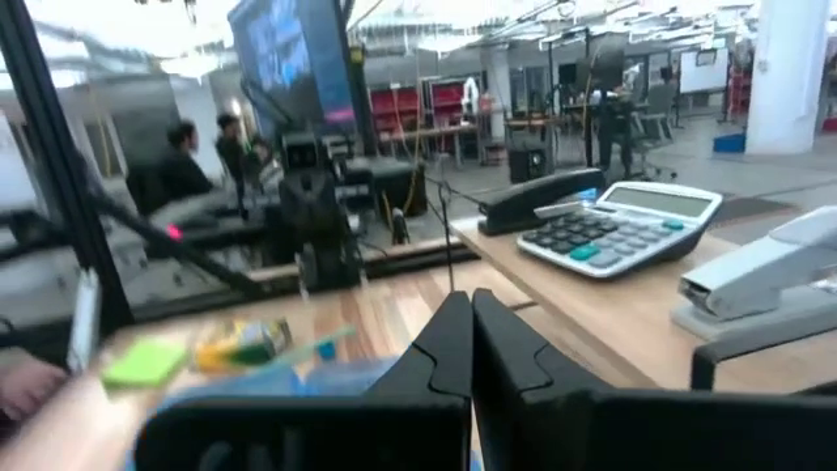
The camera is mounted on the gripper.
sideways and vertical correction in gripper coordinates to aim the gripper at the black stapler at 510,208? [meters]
The in-plane displacement from the gripper axis to the black stapler at 510,208 amounts to 0.088 m to the right and 0.082 m down.
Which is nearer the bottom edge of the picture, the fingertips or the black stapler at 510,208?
The fingertips are closer to the bottom edge than the black stapler at 510,208.
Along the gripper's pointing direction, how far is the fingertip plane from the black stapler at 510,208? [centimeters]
The black stapler at 510,208: 36.6 cm.
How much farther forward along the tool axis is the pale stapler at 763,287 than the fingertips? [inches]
About 4.7 in.
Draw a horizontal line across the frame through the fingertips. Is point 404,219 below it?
No.
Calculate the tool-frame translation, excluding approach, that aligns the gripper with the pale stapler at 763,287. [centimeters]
Aligning the claw with the pale stapler at 763,287 in the gripper's frame takes 18.3 cm to the right and 5.5 cm down.
